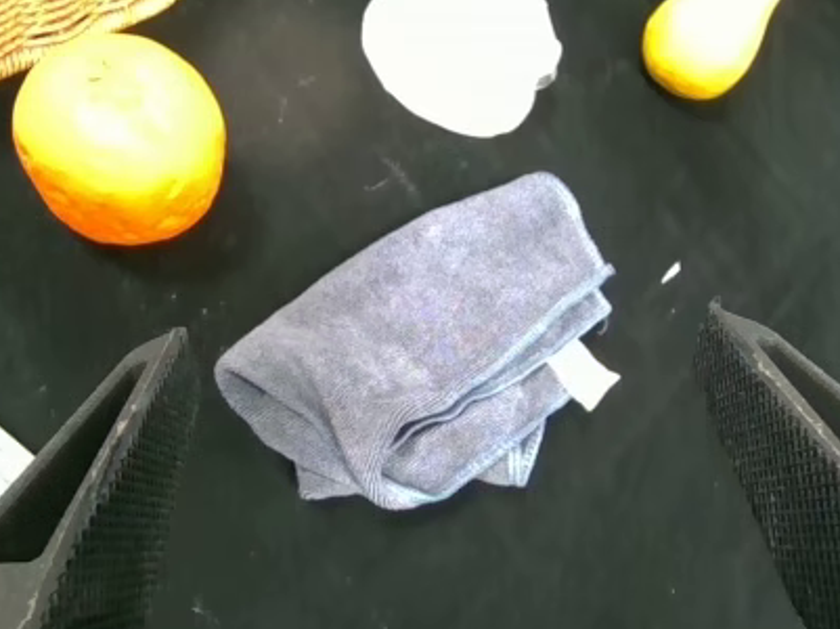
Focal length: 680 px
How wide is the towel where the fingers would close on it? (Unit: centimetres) 12.0
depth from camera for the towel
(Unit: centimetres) 28.2
